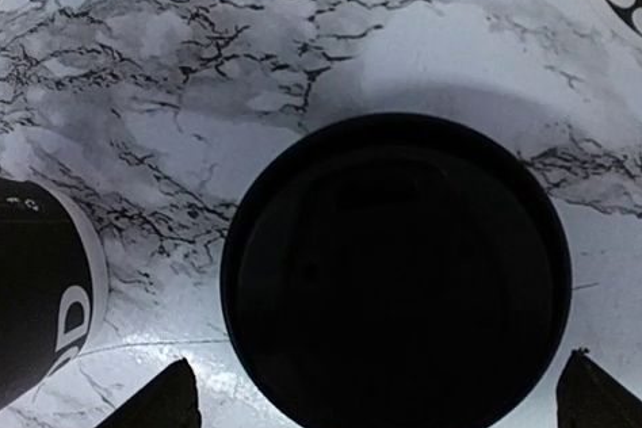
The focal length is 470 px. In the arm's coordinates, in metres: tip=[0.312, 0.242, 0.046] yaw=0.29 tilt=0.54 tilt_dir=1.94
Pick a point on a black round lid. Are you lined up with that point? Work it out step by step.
Black round lid: at (398, 270)
Going straight down, the gripper lands at: (379, 382)
Error right in the image ≈ 0.005 m
Error up in the image ≈ 0.027 m
Image right, in the arm's axes = (cos(yaw), sin(yaw)) = (cos(0.29), sin(0.29)) = (0.958, 0.286)
Image up, in the arm's axes = (-sin(yaw), cos(yaw)) = (-0.286, 0.958)
Move = error right * image right + error up * image up = 0.005 * (0.958, 0.286) + 0.027 * (-0.286, 0.958) = (-0.003, 0.027) m
New position = tip + move = (0.312, 0.242) + (-0.003, 0.027) = (0.309, 0.269) m
Length of the move = sqrt((-0.003)^2 + 0.027^2) = 0.027 m
Lined up (within 0.02 m)? 0.027 >= 0.02, so no
